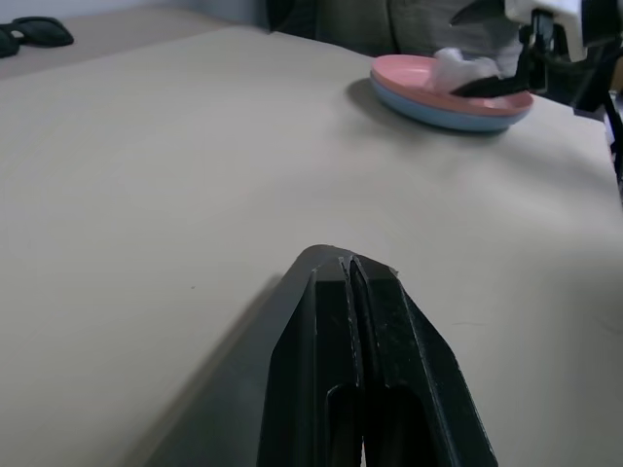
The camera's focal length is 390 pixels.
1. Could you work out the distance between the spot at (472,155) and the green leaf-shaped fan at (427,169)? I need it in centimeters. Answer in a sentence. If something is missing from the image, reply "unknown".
unknown
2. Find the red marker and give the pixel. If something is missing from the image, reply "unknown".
unknown
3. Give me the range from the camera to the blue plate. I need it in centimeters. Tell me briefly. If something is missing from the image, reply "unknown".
Estimated at 38.9 cm.
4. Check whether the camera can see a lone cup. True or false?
False
